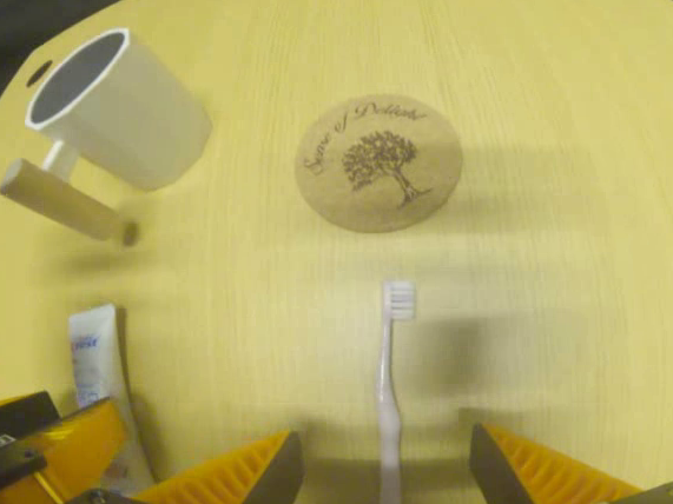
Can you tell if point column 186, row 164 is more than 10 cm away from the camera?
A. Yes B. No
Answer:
A
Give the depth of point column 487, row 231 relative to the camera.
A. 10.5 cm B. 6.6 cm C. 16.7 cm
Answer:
C
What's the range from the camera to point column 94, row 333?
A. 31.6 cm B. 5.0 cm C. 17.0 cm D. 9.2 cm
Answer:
C
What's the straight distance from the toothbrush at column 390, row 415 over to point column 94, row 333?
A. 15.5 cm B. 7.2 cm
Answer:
A
